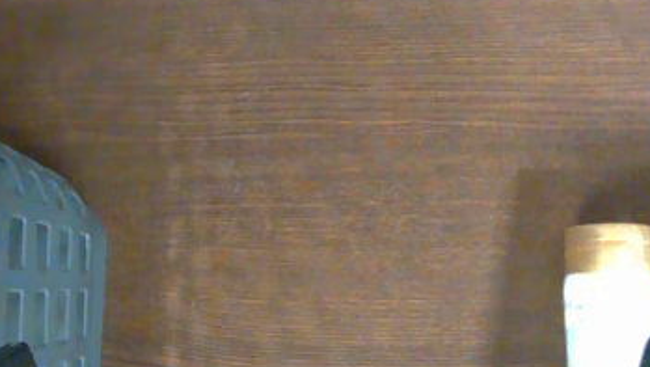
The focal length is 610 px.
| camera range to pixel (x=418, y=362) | 36 centimetres |
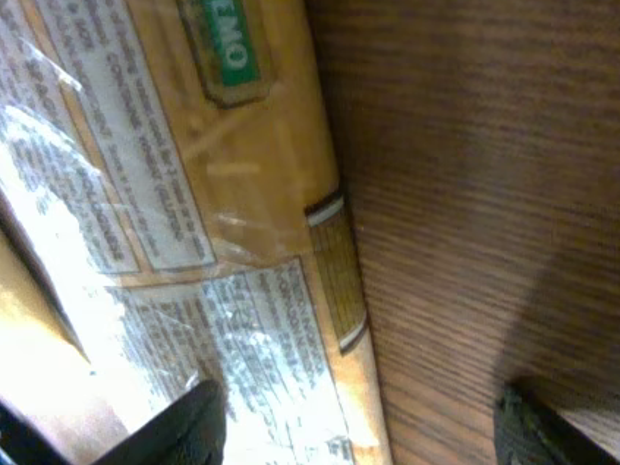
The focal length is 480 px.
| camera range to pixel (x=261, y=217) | 8 centimetres |
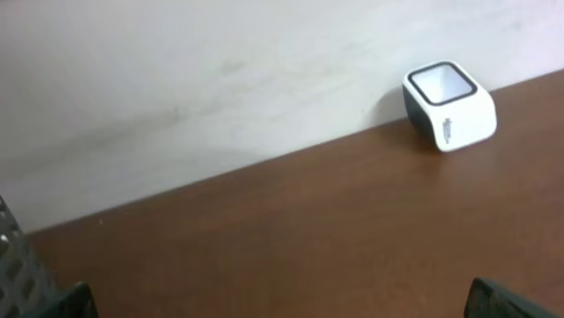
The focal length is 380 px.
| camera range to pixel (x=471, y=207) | 43 centimetres |
